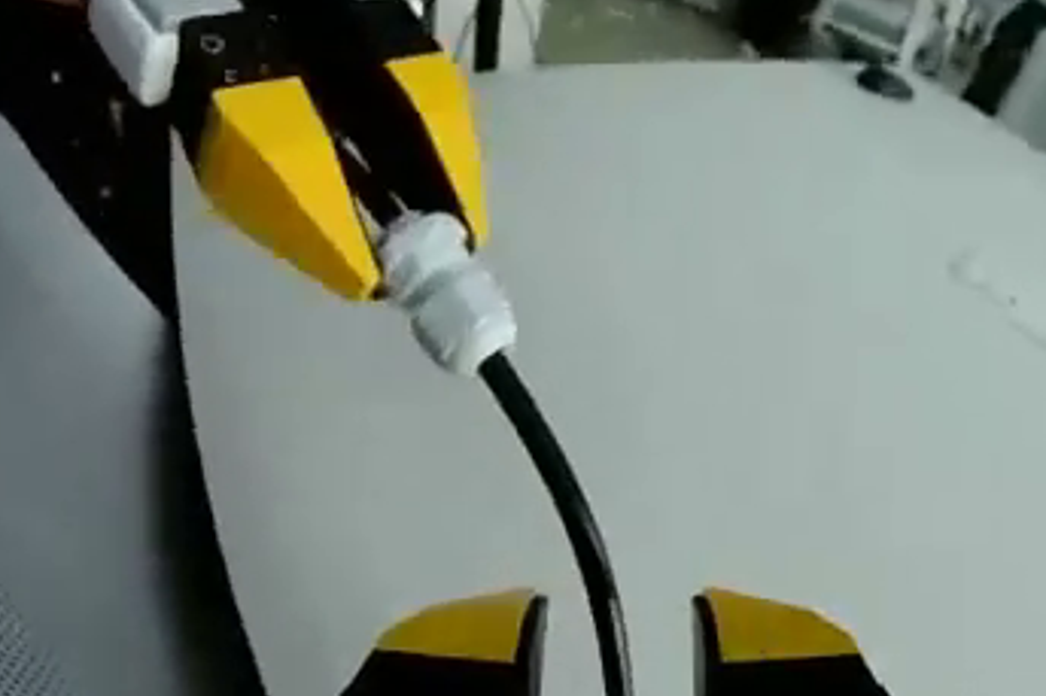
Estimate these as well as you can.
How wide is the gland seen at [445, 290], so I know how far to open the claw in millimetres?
18 mm.
